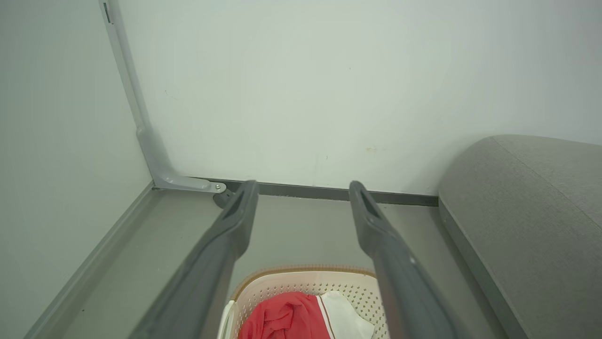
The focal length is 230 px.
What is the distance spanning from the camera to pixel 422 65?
531 millimetres

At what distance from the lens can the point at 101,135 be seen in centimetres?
47.5

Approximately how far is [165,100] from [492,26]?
79.2 centimetres

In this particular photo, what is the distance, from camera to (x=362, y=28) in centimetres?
48.8

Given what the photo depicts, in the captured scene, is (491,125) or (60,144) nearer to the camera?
(60,144)

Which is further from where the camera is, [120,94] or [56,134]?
[120,94]

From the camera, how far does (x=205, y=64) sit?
1.750 feet

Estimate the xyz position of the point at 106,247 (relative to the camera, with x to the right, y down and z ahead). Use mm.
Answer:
(-446, 154, 504)

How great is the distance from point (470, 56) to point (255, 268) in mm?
723

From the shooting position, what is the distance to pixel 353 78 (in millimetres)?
553

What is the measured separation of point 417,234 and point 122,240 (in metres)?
0.83

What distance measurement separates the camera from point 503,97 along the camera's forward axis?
569 mm

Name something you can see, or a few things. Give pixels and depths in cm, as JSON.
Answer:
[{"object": "clothing", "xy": [287, 319], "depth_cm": 40.6}, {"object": "basket", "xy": [306, 282], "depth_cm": 45.1}]

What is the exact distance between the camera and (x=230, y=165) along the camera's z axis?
0.71 m

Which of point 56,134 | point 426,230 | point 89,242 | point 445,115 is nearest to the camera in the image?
point 56,134

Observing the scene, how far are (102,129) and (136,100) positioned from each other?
0.13m

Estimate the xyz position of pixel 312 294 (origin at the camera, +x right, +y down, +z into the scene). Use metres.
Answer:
(0.024, 0.239, 0.473)

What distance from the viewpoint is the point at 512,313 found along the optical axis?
0.43m
